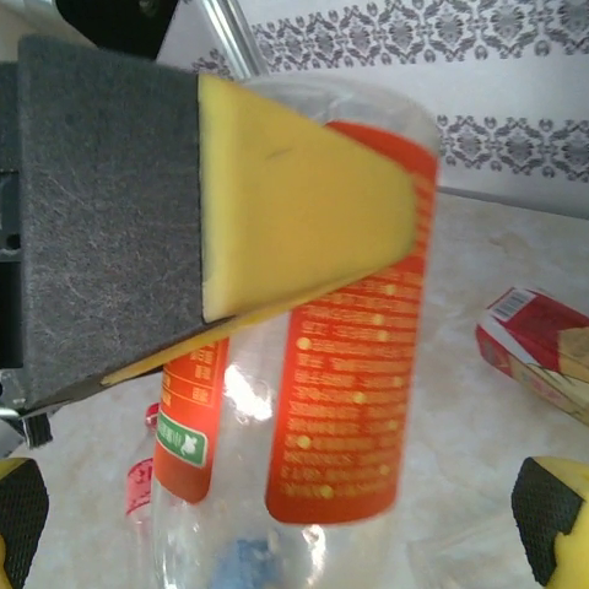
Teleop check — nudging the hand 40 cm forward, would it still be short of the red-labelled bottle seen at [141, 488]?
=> no
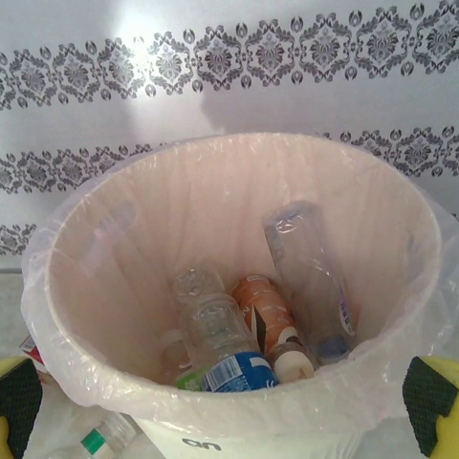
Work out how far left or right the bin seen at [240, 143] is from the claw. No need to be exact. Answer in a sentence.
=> That's 2 cm to the right.
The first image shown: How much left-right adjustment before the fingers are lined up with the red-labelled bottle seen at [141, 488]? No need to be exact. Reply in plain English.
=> Roughly 12 cm to the left for the red-labelled bottle seen at [141, 488].
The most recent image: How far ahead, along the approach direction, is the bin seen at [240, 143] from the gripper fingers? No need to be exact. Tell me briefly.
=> Looks like 29 cm.
